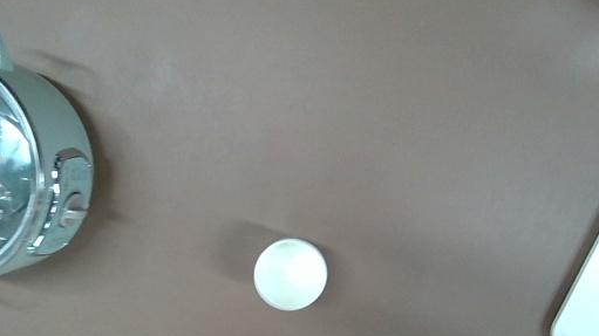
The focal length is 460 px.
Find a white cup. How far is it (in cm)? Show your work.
Location: (291, 267)
Opposite edges: (264, 300), (316, 248)
Apparent span = sqrt((316 - 264)^2 + (300 - 248)^2) = 74 px
True span ≈ 7.9 cm
Depth = focal length * true span / apparent span = 460 * 7.9 / 74 = 49.1 cm
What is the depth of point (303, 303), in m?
0.491
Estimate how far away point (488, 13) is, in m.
0.524
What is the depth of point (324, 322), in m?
0.577
